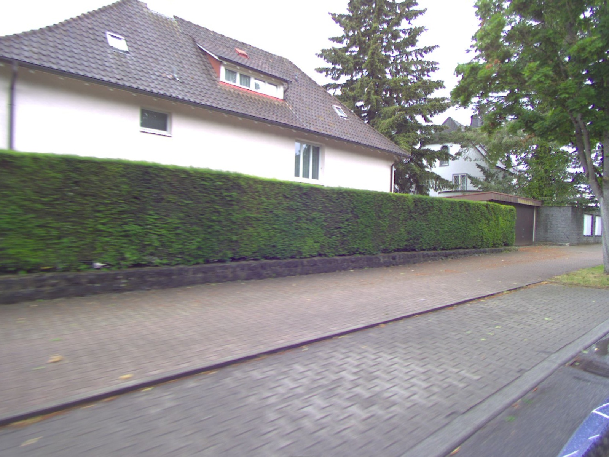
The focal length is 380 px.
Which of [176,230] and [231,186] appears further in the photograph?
[231,186]

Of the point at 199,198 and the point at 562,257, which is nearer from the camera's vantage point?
the point at 199,198

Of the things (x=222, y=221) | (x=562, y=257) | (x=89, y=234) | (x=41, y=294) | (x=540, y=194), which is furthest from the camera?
(x=540, y=194)

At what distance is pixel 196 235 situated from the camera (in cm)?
729

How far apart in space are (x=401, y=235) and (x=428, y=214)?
1.60m

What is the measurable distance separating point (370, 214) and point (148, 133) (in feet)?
24.6

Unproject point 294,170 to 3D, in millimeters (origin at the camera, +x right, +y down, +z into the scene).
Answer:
(-429, -2366, 16068)

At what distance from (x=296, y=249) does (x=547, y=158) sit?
2344 cm

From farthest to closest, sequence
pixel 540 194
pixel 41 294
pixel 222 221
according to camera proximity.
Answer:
1. pixel 540 194
2. pixel 222 221
3. pixel 41 294

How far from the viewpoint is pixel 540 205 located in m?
24.4

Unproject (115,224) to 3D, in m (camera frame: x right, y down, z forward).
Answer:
(-3.18, -0.06, 6.35)

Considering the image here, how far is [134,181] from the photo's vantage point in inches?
257

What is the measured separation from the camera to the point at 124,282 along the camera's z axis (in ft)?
20.8

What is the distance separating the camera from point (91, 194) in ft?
20.0

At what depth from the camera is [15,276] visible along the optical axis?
546 centimetres

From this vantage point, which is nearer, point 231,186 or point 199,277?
point 199,277

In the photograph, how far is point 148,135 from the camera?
478 inches

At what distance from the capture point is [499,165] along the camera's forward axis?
3148cm

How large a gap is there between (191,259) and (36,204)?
2.63 metres

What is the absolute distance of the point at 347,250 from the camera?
10.2 meters

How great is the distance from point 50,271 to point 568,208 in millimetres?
26914

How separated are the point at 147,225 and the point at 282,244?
304 centimetres

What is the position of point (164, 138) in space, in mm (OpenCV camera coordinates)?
(-4653, -2885, 12442)
